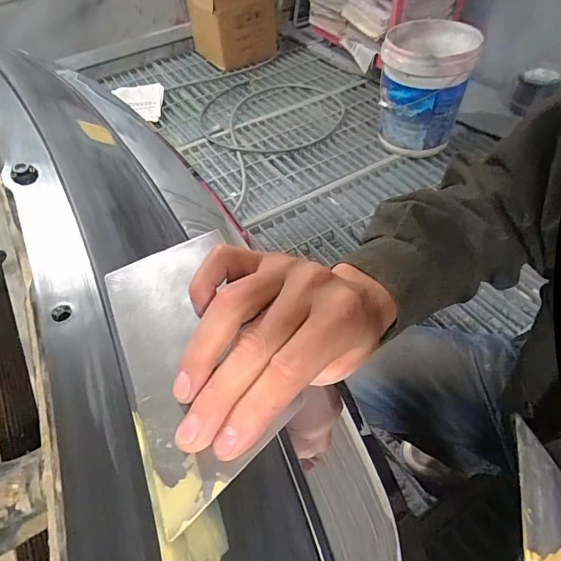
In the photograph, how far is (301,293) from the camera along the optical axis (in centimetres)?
19.7

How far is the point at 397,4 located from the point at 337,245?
1.048m

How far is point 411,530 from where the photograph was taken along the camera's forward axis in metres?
0.749

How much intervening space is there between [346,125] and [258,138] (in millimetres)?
365

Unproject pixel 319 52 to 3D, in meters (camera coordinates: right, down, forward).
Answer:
(0.197, -1.147, 1.995)

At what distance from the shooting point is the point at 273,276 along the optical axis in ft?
0.664

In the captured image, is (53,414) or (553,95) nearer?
(53,414)

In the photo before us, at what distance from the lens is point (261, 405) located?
0.563ft

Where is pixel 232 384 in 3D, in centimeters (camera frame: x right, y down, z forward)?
(-2.1, 4.5, 17.4)

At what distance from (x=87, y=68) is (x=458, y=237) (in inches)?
85.61

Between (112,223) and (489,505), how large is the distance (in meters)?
0.851

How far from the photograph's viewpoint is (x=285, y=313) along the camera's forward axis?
190mm

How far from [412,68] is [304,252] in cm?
65.0

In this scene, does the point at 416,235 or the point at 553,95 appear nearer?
the point at 416,235

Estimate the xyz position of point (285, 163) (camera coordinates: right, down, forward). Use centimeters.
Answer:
(1.8, -43.8, 149.1)

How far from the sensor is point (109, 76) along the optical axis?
195.5 centimetres

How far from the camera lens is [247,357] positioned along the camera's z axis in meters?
0.178

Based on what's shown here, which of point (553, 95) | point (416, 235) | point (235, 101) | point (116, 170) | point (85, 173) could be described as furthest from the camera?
point (235, 101)

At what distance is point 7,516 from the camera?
183mm

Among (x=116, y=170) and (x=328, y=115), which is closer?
(x=116, y=170)

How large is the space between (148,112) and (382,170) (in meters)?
1.080

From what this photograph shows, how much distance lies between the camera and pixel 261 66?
2.006 metres

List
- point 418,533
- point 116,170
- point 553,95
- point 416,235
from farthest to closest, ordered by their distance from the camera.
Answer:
point 553,95 → point 418,533 → point 116,170 → point 416,235
